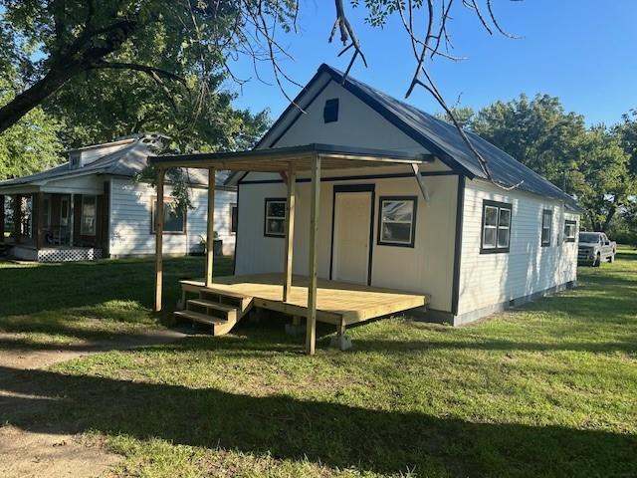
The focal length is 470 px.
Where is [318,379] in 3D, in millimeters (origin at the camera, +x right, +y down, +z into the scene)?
(6, 1608, 5371)

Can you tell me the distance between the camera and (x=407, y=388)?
514 centimetres

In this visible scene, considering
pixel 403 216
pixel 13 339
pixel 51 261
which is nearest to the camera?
pixel 13 339

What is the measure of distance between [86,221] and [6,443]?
16.1 meters

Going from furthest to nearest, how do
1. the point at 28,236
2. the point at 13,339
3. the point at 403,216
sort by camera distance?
the point at 28,236
the point at 403,216
the point at 13,339

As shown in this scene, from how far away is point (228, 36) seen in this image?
554cm

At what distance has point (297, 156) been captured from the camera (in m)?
6.64

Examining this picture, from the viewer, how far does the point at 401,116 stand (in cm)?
936

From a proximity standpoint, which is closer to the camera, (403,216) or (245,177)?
(403,216)

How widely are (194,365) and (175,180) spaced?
8.85 m

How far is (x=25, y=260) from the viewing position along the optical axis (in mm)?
16469

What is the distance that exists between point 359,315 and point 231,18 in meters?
4.54

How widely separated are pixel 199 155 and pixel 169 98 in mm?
4092

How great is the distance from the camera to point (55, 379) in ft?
16.9

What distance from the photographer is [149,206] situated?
18.2 metres

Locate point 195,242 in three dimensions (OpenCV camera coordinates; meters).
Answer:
(-5.20, 0.15, 19.89)

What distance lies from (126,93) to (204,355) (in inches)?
414

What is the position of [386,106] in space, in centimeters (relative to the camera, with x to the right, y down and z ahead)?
(137, -268, 948)

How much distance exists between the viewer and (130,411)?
14.2 ft

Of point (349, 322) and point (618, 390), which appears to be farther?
point (349, 322)

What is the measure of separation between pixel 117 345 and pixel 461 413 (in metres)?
4.72

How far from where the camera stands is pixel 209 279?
8586 mm

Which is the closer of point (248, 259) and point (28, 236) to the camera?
point (248, 259)
